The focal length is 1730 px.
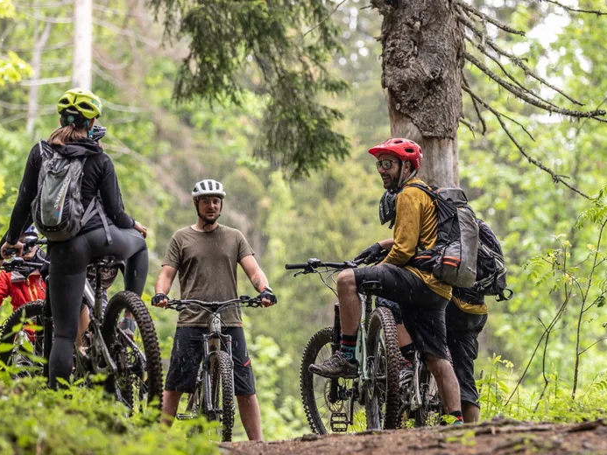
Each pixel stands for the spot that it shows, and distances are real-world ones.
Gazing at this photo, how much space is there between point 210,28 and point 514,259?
36.4 metres

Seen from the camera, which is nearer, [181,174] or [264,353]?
[264,353]

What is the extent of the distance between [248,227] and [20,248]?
164ft

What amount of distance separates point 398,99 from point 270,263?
1957 inches

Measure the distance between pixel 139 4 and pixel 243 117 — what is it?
8587 millimetres

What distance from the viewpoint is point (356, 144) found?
7006 cm

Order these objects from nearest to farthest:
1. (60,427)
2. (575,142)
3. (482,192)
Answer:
(60,427)
(575,142)
(482,192)

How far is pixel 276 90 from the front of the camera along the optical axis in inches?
928

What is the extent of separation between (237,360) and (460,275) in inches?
99.3

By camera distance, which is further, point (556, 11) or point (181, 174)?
point (181, 174)

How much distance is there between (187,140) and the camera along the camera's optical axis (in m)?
64.9

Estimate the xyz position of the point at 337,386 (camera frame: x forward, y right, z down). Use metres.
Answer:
(14.91, 0.29, 1.37)

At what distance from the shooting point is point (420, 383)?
13.6m

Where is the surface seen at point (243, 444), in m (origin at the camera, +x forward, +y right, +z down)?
(11.06, -0.39, 1.39)

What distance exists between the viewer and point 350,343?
13859 millimetres

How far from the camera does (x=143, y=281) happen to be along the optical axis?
12.3m

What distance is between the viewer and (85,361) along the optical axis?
12468 millimetres

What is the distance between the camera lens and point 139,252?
12414 millimetres

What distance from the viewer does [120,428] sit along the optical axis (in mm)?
8664

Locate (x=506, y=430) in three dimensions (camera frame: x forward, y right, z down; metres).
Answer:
(9.26, 1.09, 1.09)

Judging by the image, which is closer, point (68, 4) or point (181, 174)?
point (68, 4)

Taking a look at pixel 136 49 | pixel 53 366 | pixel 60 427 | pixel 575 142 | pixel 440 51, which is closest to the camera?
pixel 60 427

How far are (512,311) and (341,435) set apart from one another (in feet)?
113
